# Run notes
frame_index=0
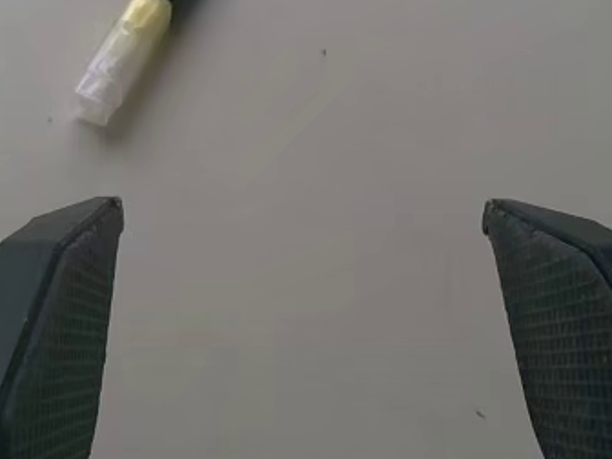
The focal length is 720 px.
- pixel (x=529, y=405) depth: 97 millimetres.
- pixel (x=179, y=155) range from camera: 170 millimetres.
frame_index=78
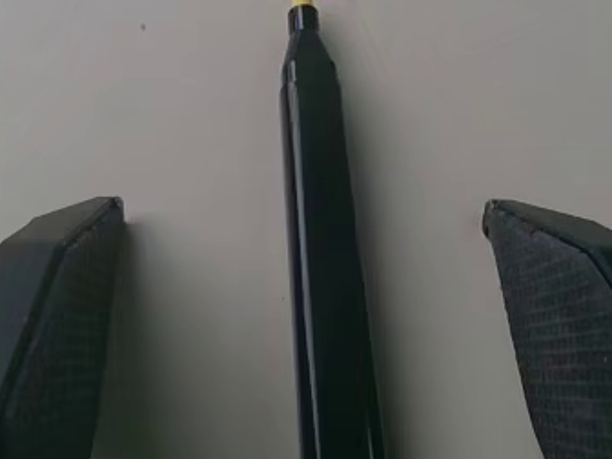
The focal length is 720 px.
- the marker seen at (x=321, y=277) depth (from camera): 94 millimetres.
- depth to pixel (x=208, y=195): 106 millimetres.
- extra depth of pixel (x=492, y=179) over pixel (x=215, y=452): 21 millimetres.
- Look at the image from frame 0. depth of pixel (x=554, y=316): 86 millimetres.
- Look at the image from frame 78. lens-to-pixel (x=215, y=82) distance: 115 millimetres.
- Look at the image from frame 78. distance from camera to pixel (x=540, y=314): 90 millimetres.
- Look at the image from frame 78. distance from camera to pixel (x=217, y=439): 91 millimetres.
